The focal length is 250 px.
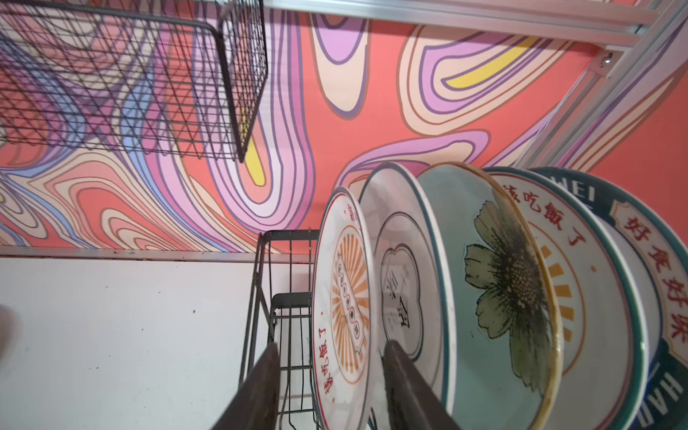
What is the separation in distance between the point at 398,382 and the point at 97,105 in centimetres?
49.2

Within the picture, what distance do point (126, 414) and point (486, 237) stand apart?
0.532 meters

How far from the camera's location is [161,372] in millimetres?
388

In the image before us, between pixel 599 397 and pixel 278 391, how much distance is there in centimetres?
18.0

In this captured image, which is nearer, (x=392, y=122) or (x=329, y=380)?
(x=329, y=380)

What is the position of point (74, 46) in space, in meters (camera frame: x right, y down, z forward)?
(-0.331, -0.194, 0.281)

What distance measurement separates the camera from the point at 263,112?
358 mm

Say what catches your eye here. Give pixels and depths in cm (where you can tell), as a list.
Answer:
- orange-sunburst plate (344, 299): 20.2 cm
- dish rack (281, 262): 55.7 cm
- dark-rimmed lettered plate (659, 262)
- pale green flower plate (485, 280): 17.3 cm

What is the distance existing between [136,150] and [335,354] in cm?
43.3

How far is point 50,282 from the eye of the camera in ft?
1.478

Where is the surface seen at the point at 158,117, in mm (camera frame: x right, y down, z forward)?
(-279, -137, 353)

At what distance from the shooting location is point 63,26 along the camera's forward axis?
26.7cm

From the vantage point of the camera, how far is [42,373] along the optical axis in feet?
1.188

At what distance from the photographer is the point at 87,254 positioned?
1.661ft

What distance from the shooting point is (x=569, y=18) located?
27.8cm

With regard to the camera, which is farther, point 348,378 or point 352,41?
point 352,41

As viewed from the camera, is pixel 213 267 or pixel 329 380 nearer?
pixel 329 380

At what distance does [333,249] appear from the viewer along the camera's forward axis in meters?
0.229
